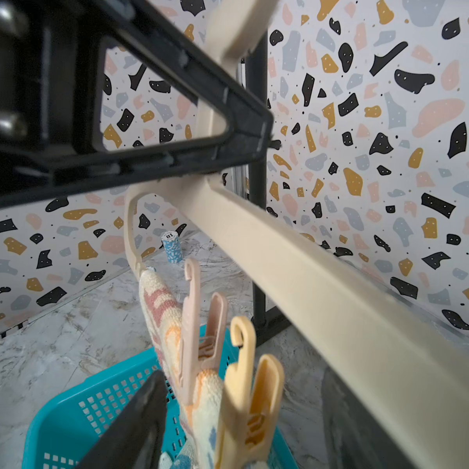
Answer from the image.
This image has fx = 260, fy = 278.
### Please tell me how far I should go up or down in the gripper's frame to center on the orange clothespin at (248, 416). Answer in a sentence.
To line the gripper up with the orange clothespin at (248, 416) in its own frame, it must move 0.7 centimeters down.

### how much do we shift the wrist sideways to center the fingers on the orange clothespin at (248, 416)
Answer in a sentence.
Taken left-right from the claw, the orange clothespin at (248, 416) is located 0.1 centimeters to the right.

